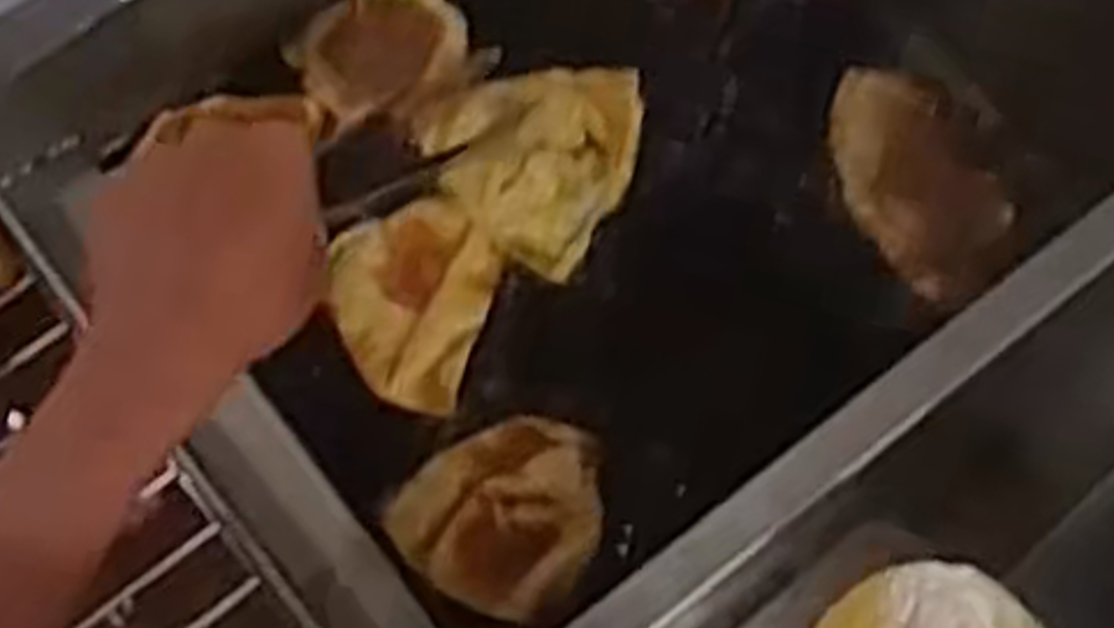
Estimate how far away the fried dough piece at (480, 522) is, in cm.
75.7
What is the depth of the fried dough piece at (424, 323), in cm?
79.2
